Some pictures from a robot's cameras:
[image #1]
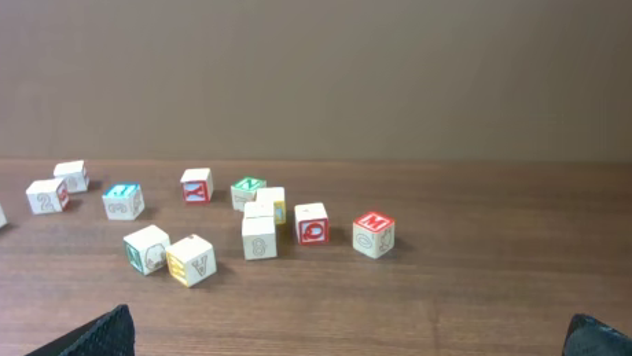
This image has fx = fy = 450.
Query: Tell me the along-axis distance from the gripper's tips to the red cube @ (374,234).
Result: about 28.2 cm
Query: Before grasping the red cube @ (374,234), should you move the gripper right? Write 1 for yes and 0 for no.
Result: 1
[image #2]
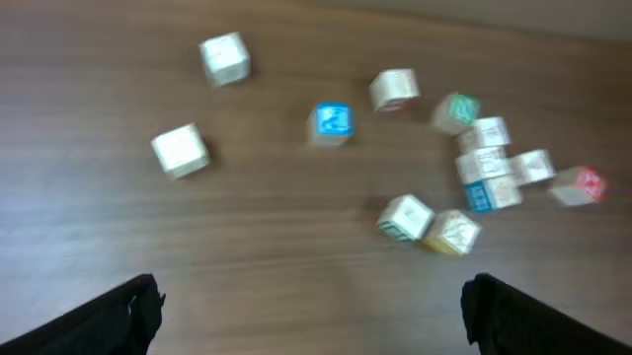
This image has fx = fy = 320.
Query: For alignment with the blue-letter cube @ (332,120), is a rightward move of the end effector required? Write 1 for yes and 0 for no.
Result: 1
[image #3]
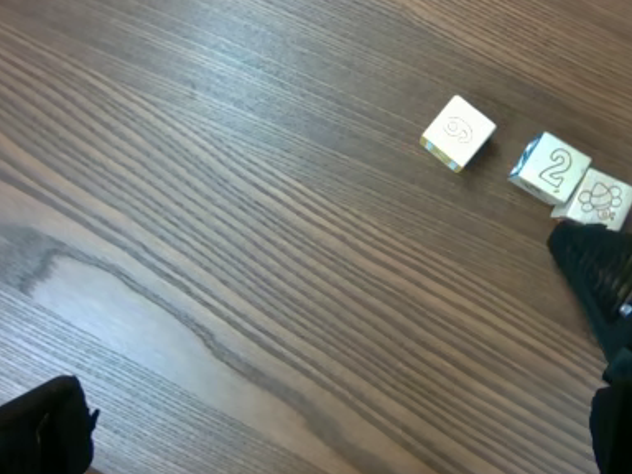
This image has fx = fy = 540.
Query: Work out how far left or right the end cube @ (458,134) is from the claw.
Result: right by 6.0 cm
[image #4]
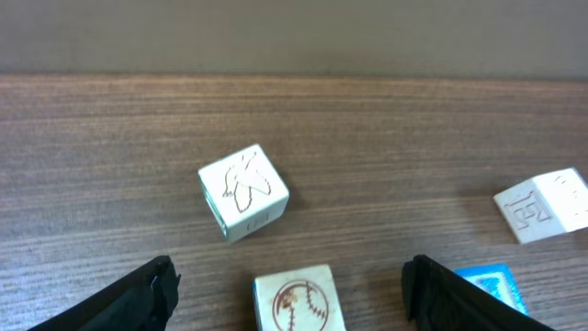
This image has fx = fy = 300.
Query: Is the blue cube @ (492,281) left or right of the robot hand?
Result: right
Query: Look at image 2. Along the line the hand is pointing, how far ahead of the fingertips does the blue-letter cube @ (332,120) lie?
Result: about 20.7 cm
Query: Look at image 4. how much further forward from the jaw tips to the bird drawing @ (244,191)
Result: about 4.1 cm
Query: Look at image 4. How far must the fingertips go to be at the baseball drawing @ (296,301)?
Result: about 2.6 cm
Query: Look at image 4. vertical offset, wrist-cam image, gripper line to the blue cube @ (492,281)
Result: down by 2.8 cm
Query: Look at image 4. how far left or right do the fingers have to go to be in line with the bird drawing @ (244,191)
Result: left by 2.1 cm
